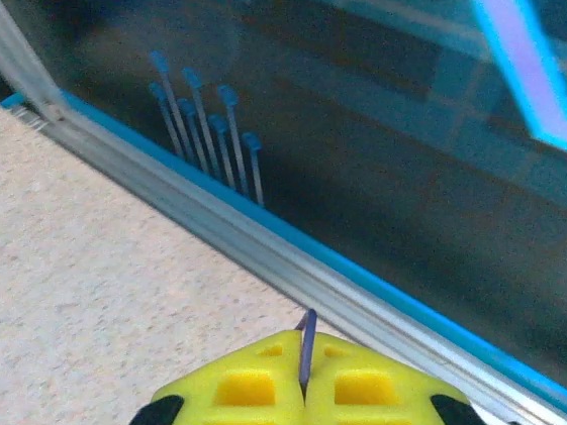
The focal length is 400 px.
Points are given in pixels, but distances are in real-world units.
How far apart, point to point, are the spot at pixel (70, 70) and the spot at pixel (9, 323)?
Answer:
Straight line: 0.282 meters.
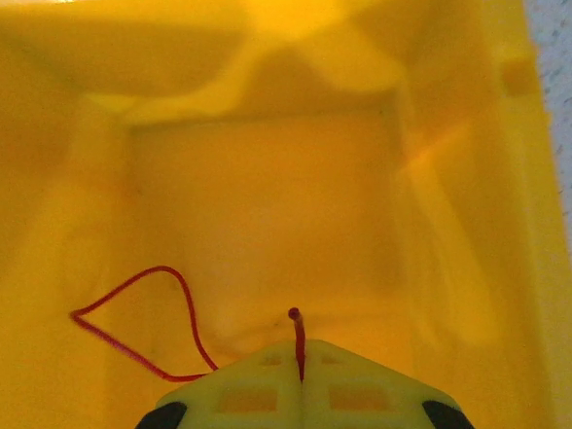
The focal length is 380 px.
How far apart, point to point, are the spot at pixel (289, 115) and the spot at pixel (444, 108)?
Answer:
Straight line: 0.067 meters.
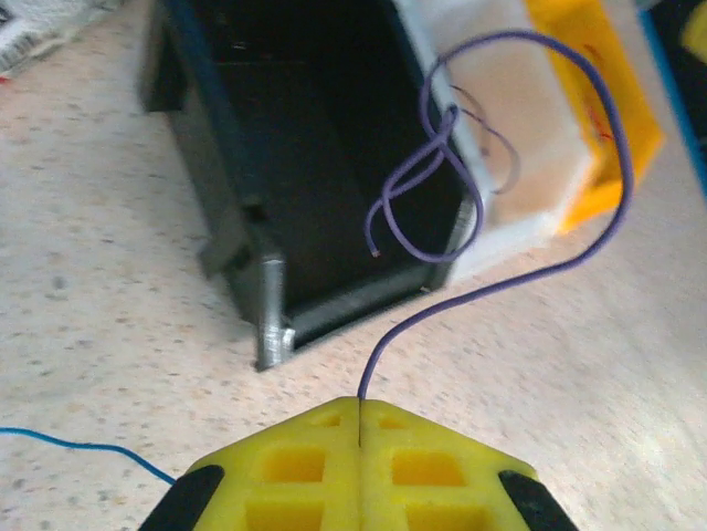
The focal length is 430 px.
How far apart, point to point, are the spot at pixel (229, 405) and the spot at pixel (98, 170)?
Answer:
Straight line: 0.127 meters.
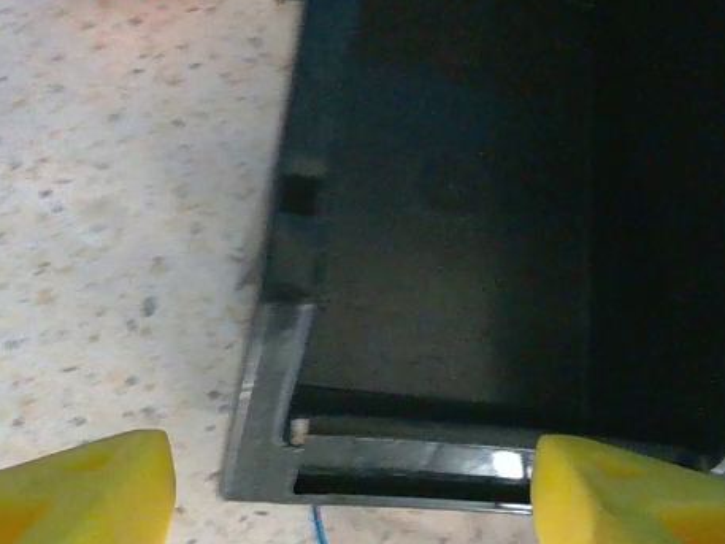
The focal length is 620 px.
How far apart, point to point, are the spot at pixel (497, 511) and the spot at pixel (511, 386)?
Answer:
Straight line: 0.045 meters.
